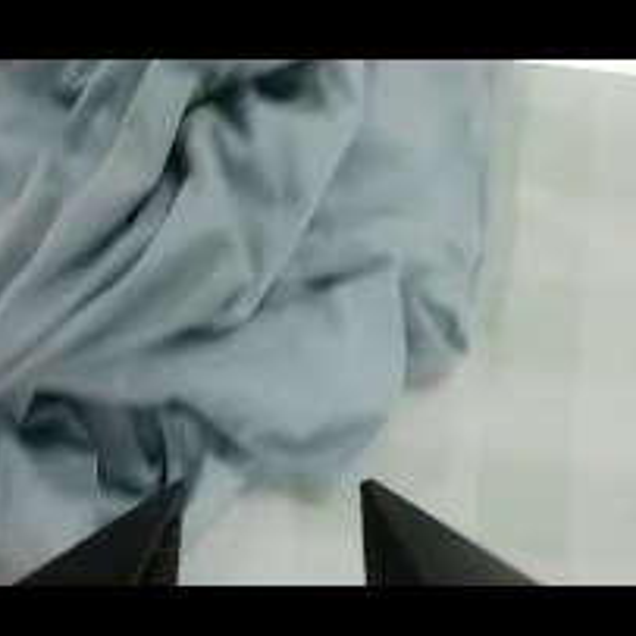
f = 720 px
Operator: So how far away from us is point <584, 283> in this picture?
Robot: That's 344mm.
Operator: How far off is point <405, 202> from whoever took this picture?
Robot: Somewhere near 342mm.
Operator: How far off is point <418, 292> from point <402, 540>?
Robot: Close to 189mm.
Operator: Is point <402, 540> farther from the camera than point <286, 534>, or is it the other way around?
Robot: Point <286, 534> is further.
